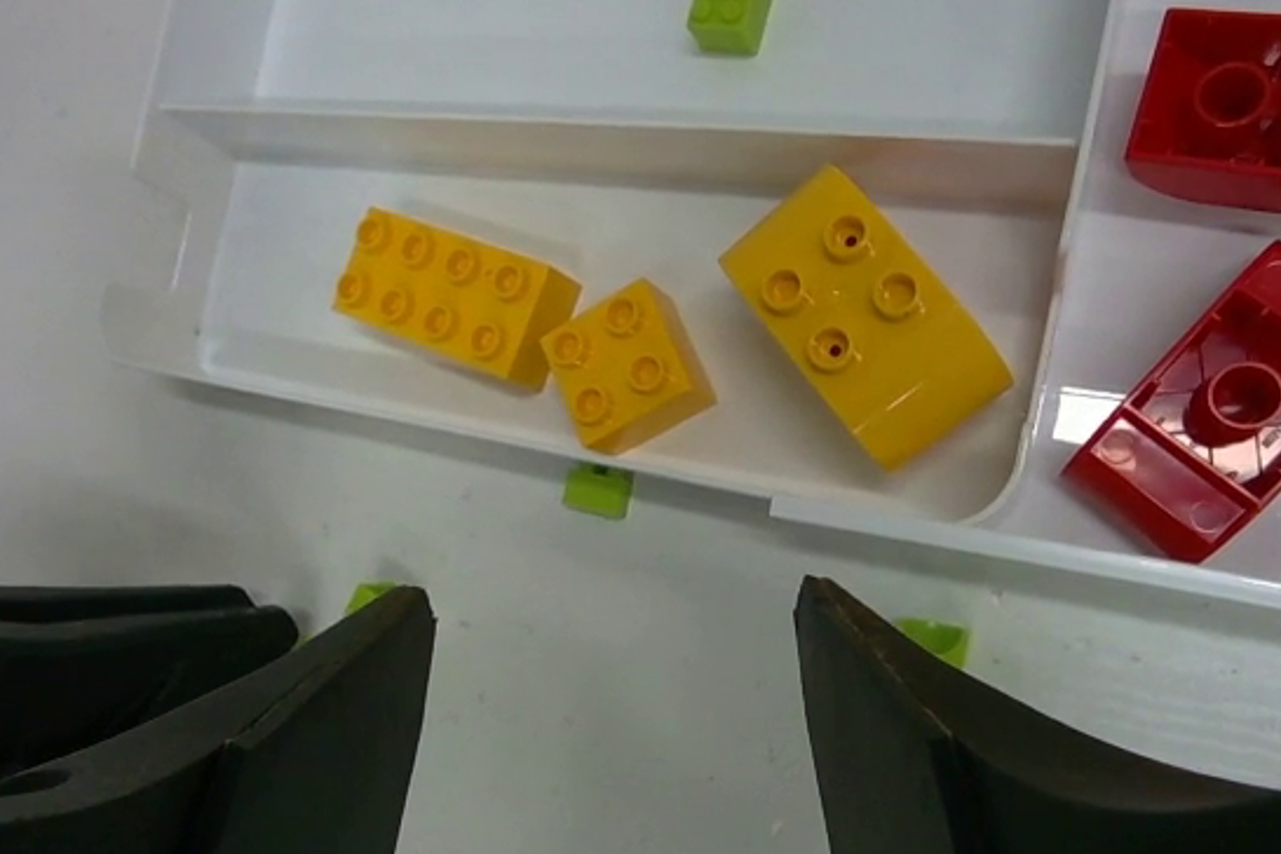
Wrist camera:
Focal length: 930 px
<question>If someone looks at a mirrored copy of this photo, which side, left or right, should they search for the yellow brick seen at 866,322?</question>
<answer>Left</answer>
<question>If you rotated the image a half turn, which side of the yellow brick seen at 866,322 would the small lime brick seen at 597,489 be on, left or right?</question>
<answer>Right</answer>
